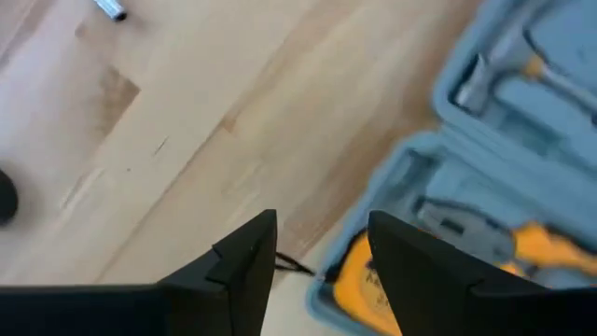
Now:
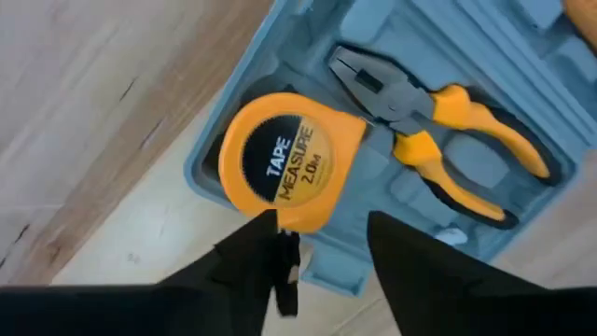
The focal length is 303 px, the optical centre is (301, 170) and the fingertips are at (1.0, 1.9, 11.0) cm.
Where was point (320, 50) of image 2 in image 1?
[408, 202]
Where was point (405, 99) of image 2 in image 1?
[486, 240]
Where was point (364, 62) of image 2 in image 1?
[446, 213]
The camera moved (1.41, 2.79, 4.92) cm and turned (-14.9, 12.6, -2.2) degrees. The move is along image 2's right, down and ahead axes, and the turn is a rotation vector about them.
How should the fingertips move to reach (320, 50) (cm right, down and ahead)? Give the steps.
Same point in image 1: (408, 202)
Lens distortion: small
With the camera's turn undone = (408, 202) rotated by (14.9, -12.6, 2.2) degrees = (338, 125)
Shift in y = 125 - 50 = 75 px
Pixels from centre = 125 - 170 = -45 px
Depth = (focal length × move down - pixels from centre × move ahead) / shift = (303 × 2.79 - (-45) × 4.92) / 75 = (845.37 - (-221.4)) / 75 = 1066.77 / 75 = 14.2 cm
Right of the camera = (x - centre x) × depth / focal length = (320 - 301) × 14.2 / 303 = 0.9 cm
Down from the camera = (y - centre y) × depth / focal length = (50 - 170) × 14.2 / 303 = -5.6 cm
Offset = (right, down, depth) - fingertips = (0.9, -5.6, 14.2) - (1.0, 1.9, 11.0) = (-0.1, -7.5, 3.2) cm
Would closing now pinch that exact spot? no
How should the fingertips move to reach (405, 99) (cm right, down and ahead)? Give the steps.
Same point in image 1: (486, 240)
Lens distortion: small
With the camera's turn undone = (486, 240) rotated by (14.9, -12.6, 2.2) degrees = (400, 162)
Shift in y = 162 - 99 = 63 px
Pixels from centre = 162 - 170 = -8 px
Depth = (focal length × move down - pixels from centre × move ahead) / shift = (303 × 2.79 - (-8) × 4.92) / 63 = (845.37 - (-39.36)) / 63 = 884.73 / 63 = 14.0 cm
Right of the camera = (x - centre x) × depth / focal length = (405 - 301) × 14.0 / 303 = 4.8 cm
Down from the camera = (y - centre y) × depth / focal length = (99 - 170) × 14.0 / 303 = -3.3 cm
Offset = (right, down, depth) - fingertips = (4.8, -3.3, 14.0) - (1.0, 1.9, 11.0) = (3.8, -5.2, 3.0) cm
Would closing now pinch that exact spot? no
